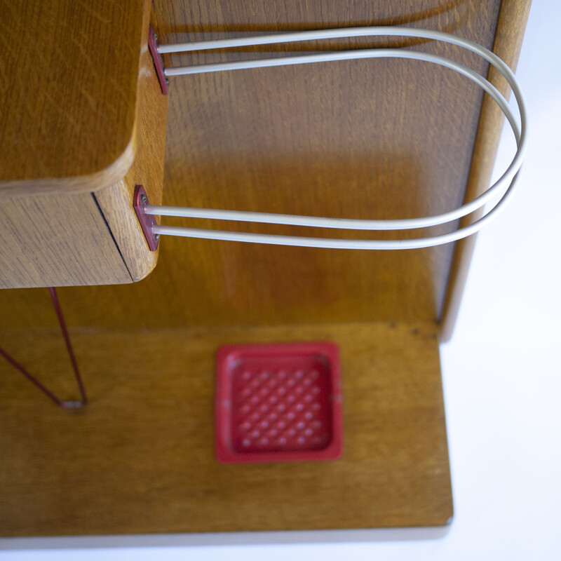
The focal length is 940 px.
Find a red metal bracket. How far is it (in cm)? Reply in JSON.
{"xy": [157, 59], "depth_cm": 70.5}
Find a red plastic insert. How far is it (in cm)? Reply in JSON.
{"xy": [278, 402], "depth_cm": 95.1}
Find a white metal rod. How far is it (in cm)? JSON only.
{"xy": [360, 224], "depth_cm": 65.5}
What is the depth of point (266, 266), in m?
0.932
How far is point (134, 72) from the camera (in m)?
0.618
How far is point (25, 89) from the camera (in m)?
0.616
